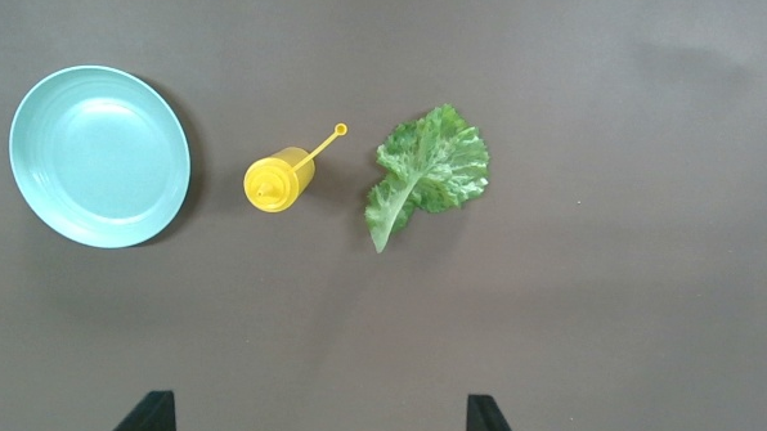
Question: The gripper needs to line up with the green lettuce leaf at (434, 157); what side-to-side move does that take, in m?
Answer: Right: 0.098 m.

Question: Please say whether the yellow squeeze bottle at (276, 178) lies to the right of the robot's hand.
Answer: No.

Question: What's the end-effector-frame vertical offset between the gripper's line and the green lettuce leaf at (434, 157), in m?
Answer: Up: 0.088 m.

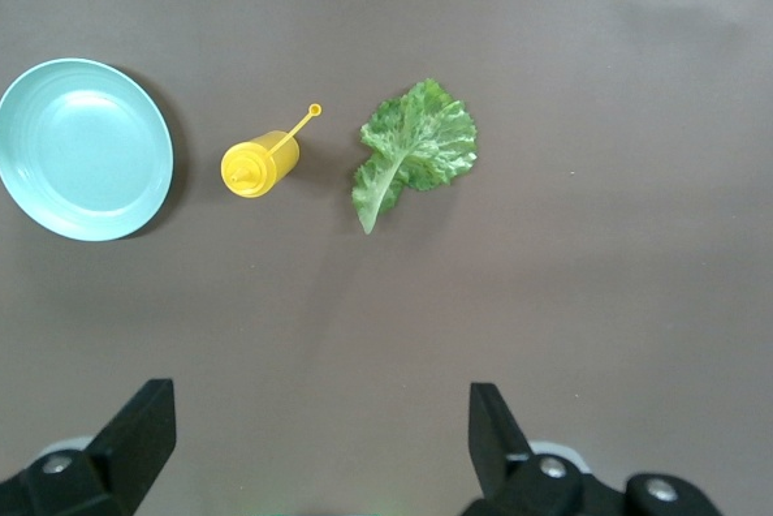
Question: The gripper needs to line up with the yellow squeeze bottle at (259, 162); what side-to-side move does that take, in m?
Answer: Left: 0.070 m.

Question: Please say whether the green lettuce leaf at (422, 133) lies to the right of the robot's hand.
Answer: Yes.

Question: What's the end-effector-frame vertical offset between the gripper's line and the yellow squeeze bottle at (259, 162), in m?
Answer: Up: 0.070 m.

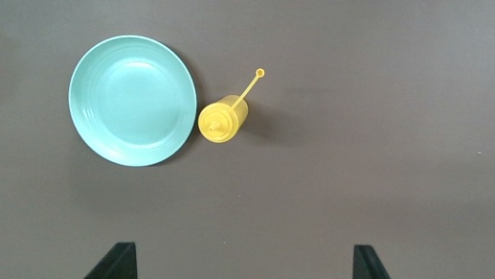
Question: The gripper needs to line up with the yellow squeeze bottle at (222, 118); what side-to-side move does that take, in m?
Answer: Left: 0.044 m.

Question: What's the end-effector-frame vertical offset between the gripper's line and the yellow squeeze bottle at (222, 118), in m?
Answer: Up: 0.028 m.

